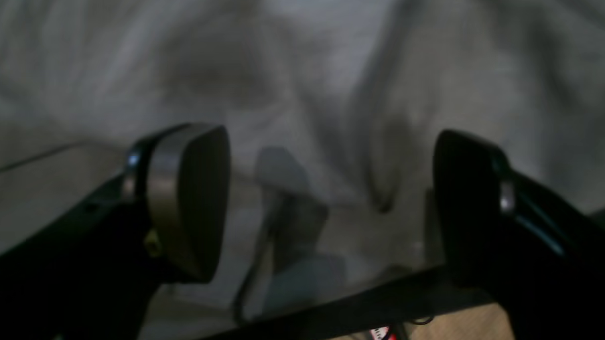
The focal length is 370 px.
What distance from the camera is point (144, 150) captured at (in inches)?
3.06

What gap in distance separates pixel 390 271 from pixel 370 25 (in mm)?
107

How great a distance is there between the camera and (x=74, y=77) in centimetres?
18.8

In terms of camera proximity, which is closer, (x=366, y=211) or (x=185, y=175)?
(x=185, y=175)

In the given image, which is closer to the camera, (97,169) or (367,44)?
(367,44)

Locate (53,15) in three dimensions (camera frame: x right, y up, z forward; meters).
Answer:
(-0.120, 0.075, 0.188)

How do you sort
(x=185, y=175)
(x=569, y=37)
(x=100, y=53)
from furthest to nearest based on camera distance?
(x=100, y=53)
(x=569, y=37)
(x=185, y=175)

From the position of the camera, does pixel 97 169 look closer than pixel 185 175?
No

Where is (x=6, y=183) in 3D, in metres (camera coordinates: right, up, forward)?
(-0.170, -0.008, 0.222)

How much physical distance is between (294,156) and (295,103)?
23 millimetres

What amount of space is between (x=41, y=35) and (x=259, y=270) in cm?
15.7

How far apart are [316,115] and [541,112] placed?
0.087 m

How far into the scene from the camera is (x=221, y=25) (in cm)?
16.4

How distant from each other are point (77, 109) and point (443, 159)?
6.93 inches

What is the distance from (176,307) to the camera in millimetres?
194

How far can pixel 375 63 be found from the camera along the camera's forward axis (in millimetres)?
145

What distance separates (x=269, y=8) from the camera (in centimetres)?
15.8

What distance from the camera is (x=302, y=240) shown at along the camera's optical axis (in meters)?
0.172

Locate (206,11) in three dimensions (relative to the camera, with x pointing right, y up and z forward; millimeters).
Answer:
(-41, 69, 165)

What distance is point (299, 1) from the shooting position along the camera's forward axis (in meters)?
0.155

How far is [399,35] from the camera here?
14.3cm

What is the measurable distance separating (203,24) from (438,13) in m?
0.099

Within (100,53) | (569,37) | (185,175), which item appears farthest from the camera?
(100,53)
